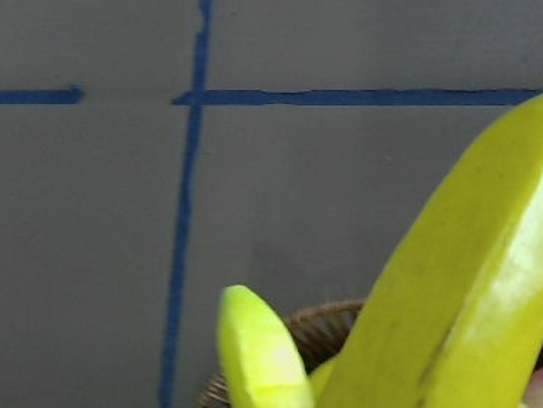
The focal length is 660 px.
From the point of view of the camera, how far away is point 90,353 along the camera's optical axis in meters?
0.454

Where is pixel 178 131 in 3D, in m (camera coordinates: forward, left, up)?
(0.461, 0.064, 0.049)

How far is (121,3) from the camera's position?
0.496 meters

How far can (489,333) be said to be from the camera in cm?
11.0

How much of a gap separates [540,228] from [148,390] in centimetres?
36.4

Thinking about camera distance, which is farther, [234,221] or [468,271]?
[234,221]

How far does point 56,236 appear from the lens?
0.480 m

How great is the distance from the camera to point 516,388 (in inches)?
4.50

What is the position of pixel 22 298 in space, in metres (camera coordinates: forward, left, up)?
(0.480, 0.179, -0.068)

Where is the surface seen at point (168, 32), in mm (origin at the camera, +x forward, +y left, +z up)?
(478, 72, 121)

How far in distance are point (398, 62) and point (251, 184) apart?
122mm

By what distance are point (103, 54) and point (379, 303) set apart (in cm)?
41.2

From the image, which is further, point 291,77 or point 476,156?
point 291,77

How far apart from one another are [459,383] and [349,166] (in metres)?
0.312

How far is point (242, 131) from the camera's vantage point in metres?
0.444

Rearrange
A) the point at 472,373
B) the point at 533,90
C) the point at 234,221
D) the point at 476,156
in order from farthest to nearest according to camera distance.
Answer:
the point at 234,221
the point at 533,90
the point at 476,156
the point at 472,373

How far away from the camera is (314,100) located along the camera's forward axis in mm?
430

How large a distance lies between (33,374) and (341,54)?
0.305m

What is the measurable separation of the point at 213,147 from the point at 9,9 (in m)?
0.215

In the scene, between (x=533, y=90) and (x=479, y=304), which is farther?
(x=533, y=90)

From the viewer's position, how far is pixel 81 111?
491mm

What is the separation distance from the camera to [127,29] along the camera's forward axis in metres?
0.490

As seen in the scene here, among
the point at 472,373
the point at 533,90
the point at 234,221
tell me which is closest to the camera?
the point at 472,373
